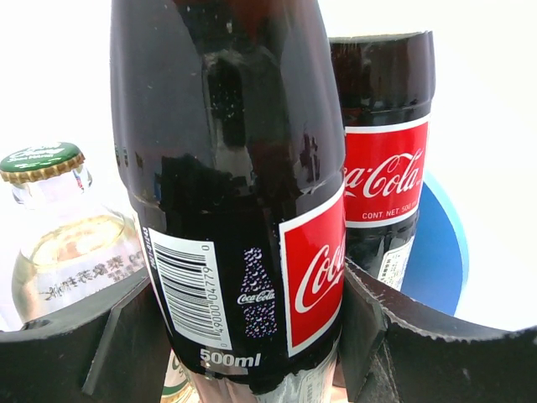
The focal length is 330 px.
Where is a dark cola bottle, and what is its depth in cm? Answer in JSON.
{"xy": [244, 211], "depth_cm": 6.9}
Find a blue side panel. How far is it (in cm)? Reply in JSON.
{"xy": [440, 253], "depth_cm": 21.7}
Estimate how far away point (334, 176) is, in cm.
8.0
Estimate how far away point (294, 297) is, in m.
0.084
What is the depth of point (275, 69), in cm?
6.5
